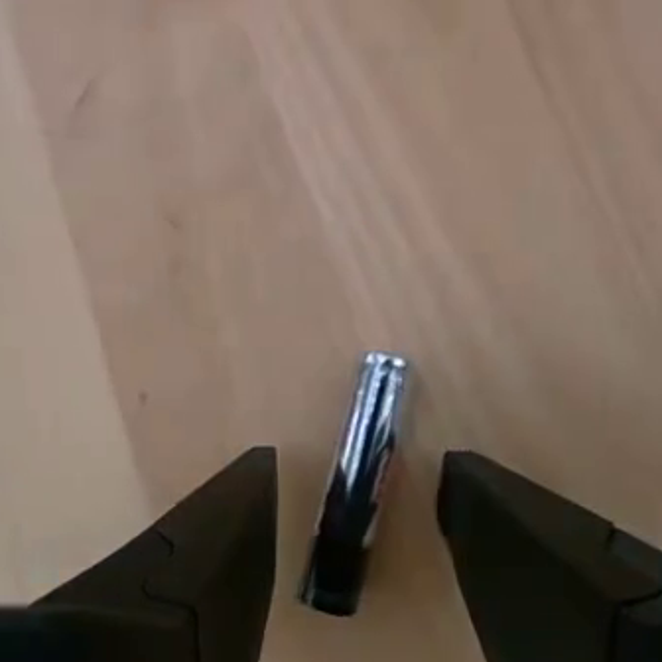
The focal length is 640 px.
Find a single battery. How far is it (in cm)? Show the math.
Location: (355, 483)
Edges: (326, 611), (390, 355)
Size in pixels = √((390 − 326)² + (611 − 355)²) = 264 px
Real size ≈ 4.0 cm
Depth = focal length × real size / size in pixels = 640 × 4.0 / 264 = 9.7 cm
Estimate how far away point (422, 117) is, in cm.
10.3
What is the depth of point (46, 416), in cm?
11.2
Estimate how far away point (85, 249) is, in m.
0.114
